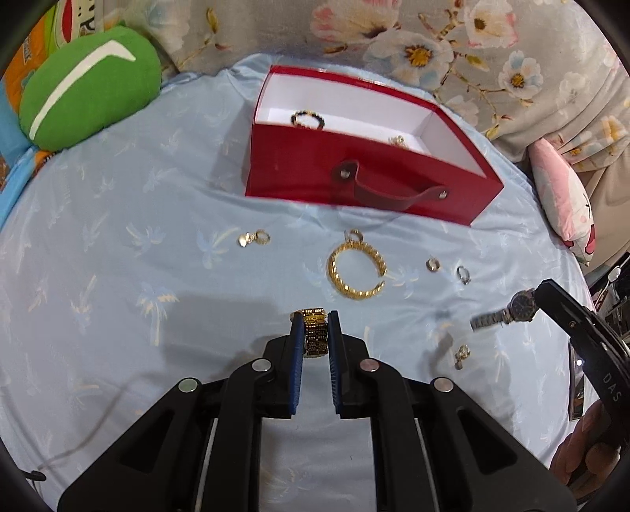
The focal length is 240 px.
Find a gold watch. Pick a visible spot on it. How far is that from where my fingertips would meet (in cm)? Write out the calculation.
Where the fingertips would meet: at (314, 319), depth ≈ 13.1 cm
Gold watch: at (314, 333), depth ≈ 12.2 cm
Forward = object depth - fingertip depth = 12.2 - 13.1 = -0.9 cm
Right of the fingertips ≈ 0.0 cm
Down from the fingertips ≈ 0.6 cm
Distance = √(forward² + right² + down²) = √((-0.9)² + 0.0² + 0.6²) = 1.1 cm
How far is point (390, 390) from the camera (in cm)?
6.4
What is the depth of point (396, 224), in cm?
27.2
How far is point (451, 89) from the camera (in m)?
0.459
